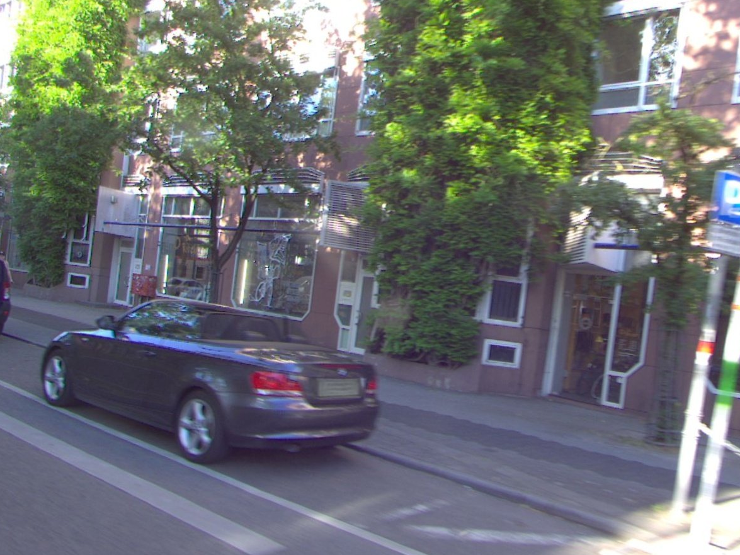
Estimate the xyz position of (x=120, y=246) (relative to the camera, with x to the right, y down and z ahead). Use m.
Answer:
(-9.87, -1.17, 27.03)

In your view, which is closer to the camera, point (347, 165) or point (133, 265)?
point (347, 165)

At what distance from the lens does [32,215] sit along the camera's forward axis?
87.6 ft

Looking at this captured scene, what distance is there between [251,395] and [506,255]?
7.51 meters

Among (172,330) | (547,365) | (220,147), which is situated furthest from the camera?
(220,147)

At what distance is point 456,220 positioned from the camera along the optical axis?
1215cm

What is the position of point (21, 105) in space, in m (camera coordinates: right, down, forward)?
(-13.35, -6.38, 27.12)

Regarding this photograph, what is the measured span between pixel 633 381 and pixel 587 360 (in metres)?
2.43

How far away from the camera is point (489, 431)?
8384 mm

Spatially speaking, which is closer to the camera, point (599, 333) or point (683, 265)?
point (683, 265)

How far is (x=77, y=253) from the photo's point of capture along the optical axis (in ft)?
87.4

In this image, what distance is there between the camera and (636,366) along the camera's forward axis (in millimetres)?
13422

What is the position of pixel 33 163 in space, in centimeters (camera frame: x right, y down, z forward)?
(-1312, -426, 2732)

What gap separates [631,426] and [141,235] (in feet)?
70.0

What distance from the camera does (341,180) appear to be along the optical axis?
714 inches

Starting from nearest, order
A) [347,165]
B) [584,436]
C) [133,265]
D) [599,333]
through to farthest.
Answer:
[584,436]
[599,333]
[347,165]
[133,265]

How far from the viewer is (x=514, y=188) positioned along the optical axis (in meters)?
12.0

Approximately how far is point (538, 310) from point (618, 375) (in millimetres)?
2037

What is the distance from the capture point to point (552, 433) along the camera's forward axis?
9.00 meters

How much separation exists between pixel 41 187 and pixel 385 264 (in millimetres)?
17954

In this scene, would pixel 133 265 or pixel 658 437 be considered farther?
pixel 133 265

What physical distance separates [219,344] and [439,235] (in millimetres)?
7775

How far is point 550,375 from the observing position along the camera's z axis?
505 inches
